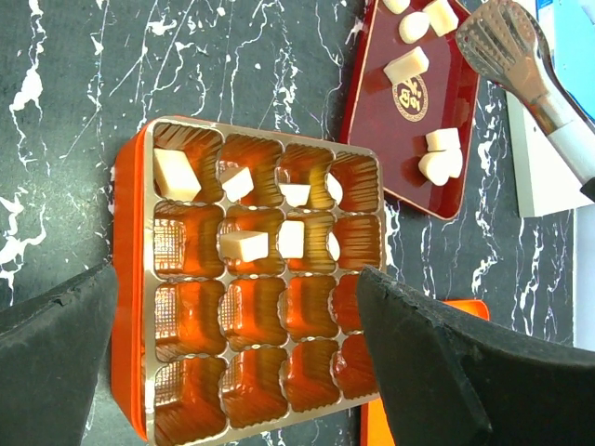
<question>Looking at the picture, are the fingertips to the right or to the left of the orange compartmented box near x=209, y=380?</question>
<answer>right</answer>
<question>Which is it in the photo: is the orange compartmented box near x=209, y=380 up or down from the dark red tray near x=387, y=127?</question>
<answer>down</answer>
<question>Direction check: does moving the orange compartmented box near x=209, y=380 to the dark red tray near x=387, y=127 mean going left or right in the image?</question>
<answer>right</answer>
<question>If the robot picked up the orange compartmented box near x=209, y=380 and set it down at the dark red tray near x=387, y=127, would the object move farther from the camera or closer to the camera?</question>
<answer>farther</answer>
